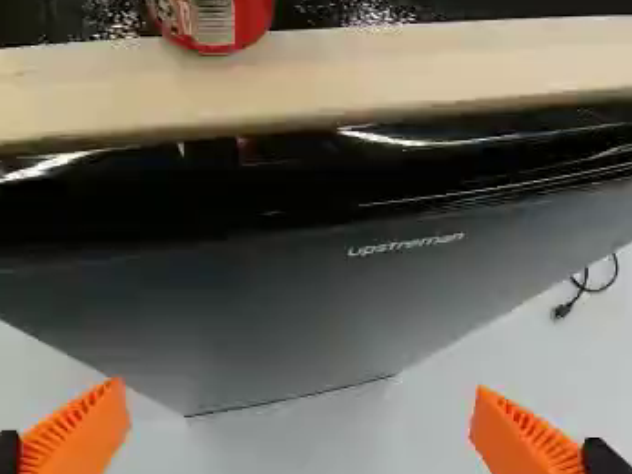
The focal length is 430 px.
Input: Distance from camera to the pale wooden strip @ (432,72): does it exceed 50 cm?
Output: No
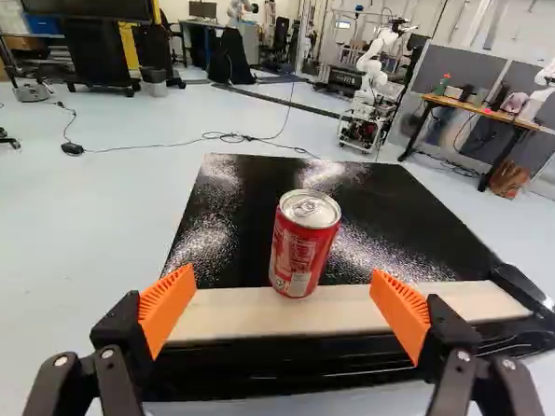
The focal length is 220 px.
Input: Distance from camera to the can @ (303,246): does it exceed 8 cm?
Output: Yes
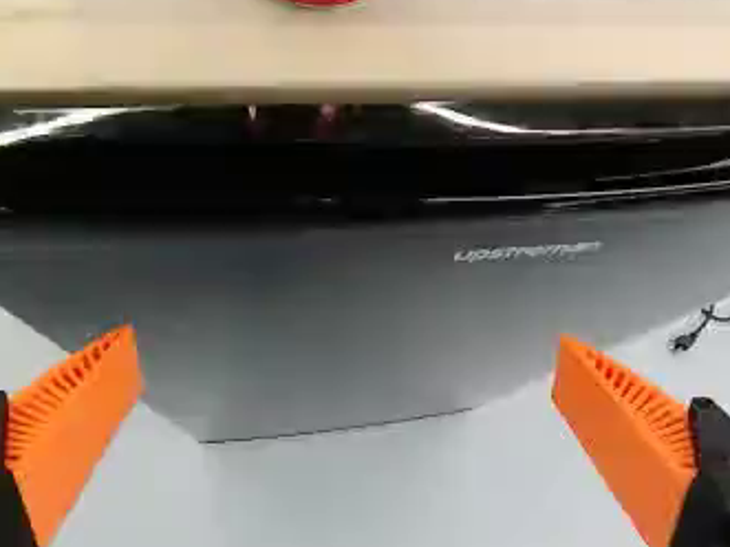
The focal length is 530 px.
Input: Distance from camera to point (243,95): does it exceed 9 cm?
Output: Yes
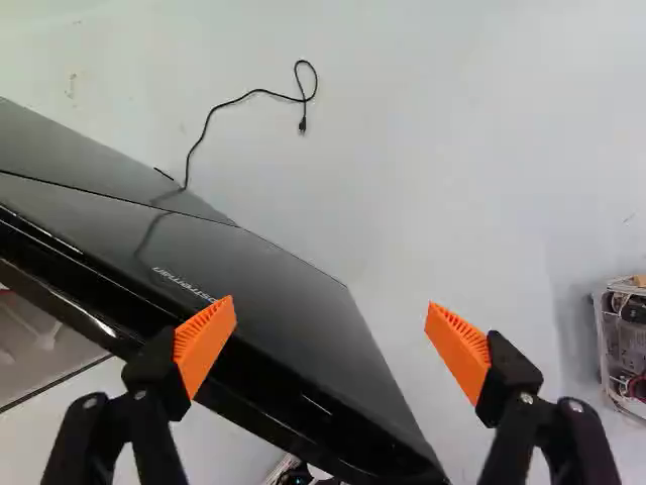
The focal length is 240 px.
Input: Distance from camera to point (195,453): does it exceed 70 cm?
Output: Yes
